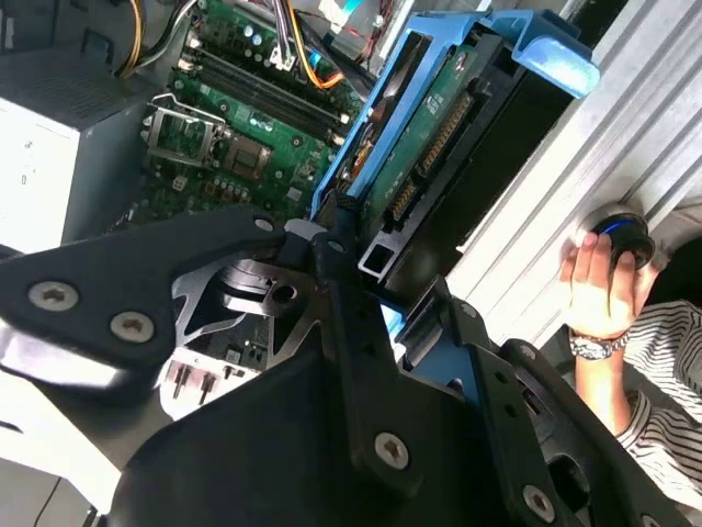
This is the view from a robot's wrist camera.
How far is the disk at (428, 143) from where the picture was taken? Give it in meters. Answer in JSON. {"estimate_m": 0.128}
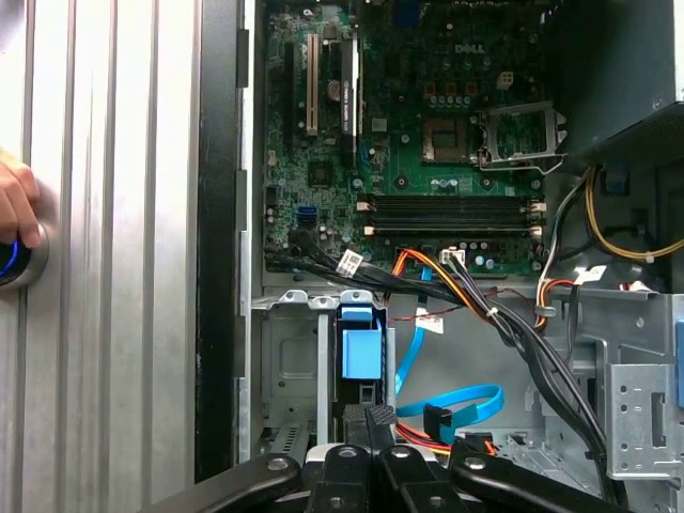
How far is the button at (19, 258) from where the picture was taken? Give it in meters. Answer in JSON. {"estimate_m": 0.370}
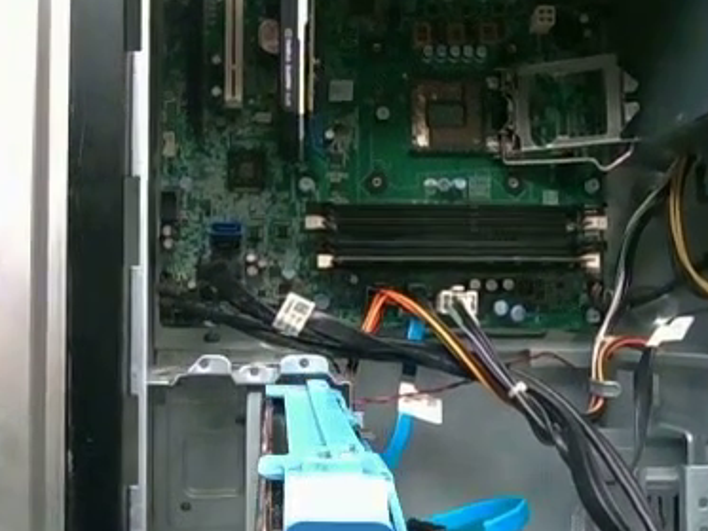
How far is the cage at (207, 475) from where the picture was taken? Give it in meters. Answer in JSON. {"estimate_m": 0.412}
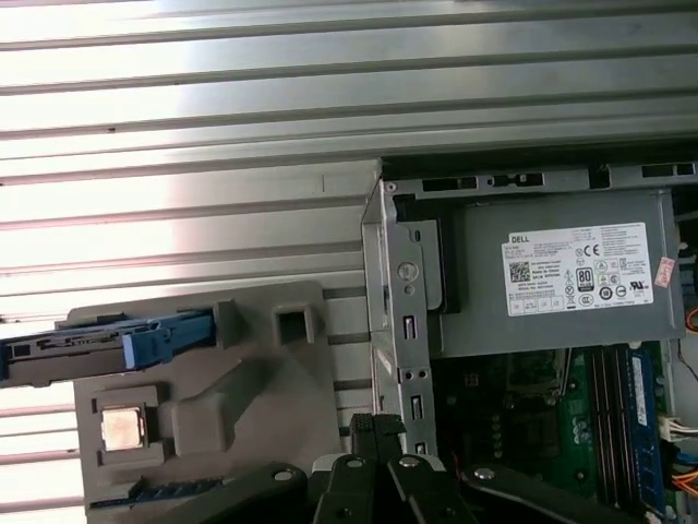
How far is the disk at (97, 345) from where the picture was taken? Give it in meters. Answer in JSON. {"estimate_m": 0.219}
